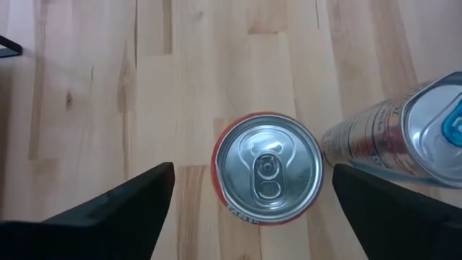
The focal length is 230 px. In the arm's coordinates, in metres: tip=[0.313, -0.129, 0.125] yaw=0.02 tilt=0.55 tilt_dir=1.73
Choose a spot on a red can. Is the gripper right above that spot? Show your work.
Red can: pixel (267, 167)
Spot straight below the gripper: (254, 173)
Error right in the picture: about 0.006 m
Error up in the picture: about 0.002 m
Picture right, in the arm's axes = (cos(yaw), sin(yaw)) = (cos(0.02), sin(0.02)) = (1.000, 0.020)
Picture up, in the arm's axes = (-sin(yaw), cos(yaw)) = (-0.020, 1.000)
Move = error right * picture right + error up * picture up = 0.006 * (1.000, 0.020) + 0.002 * (-0.020, 1.000) = (0.006, 0.002) m
New position = tip + move = (0.313, -0.129) + (0.006, 0.002) = (0.319, -0.127) m
Length of the move = sqrt(0.006^2 + 0.002^2) = 0.006 m
Lined up (within 0.02 m)? 0.006 < 0.02, so yes
